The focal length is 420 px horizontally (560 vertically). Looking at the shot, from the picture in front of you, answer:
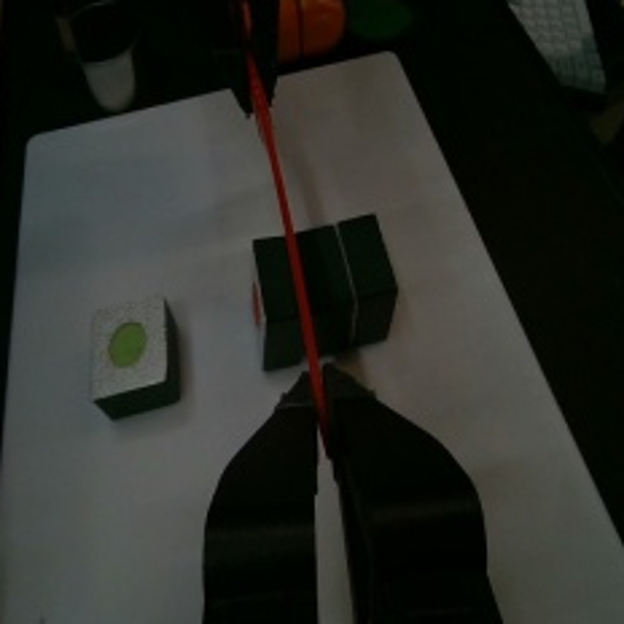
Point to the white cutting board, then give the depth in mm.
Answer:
(477, 383), 212 mm

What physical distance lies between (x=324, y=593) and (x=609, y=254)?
0.712 feet

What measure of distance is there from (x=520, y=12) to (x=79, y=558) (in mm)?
420

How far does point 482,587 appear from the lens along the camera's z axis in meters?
0.071

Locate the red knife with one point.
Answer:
(299,270)

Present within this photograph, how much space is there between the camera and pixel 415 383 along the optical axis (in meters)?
0.213

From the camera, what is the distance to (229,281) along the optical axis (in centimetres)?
23.8

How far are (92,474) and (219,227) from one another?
12.3cm

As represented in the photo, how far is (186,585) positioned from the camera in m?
0.177

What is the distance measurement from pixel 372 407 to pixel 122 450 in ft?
0.488

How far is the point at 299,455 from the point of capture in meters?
0.088

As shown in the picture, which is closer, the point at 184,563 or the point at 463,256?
the point at 184,563

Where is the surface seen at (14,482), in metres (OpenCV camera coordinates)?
(-0.144, 0.062, 0.196)

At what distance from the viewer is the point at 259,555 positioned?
0.230 ft

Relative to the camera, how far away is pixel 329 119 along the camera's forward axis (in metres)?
0.286

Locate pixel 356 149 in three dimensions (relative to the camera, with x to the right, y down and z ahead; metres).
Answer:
(0.029, -0.080, 0.276)

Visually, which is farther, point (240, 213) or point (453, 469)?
point (240, 213)

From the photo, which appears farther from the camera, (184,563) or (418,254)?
(418,254)

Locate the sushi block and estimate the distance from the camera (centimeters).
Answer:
[356, 281], 19.2 centimeters

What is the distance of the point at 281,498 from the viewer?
0.075m
